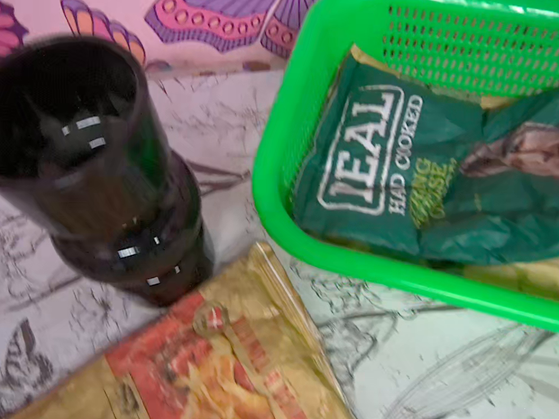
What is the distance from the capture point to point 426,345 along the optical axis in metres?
0.292

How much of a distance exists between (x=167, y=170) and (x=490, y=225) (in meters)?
0.217

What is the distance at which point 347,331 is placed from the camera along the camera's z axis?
30.1 centimetres

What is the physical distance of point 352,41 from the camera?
0.361 m

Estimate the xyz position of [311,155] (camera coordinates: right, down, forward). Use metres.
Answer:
(0.025, -0.040, 0.311)

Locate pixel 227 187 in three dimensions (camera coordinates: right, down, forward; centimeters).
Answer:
(-5.1, -1.8, 37.3)

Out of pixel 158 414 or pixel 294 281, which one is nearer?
pixel 158 414

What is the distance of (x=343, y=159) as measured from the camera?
302mm

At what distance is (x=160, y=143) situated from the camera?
0.212 meters

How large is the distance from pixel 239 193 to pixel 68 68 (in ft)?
0.578

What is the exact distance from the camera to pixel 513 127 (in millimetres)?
328

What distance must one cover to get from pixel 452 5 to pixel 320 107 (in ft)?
0.433

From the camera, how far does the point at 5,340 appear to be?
0.314 metres

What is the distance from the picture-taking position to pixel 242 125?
406 mm

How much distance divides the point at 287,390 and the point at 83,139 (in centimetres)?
20.9

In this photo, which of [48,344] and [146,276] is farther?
[48,344]

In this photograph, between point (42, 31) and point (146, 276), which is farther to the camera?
point (42, 31)

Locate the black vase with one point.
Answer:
[78,169]
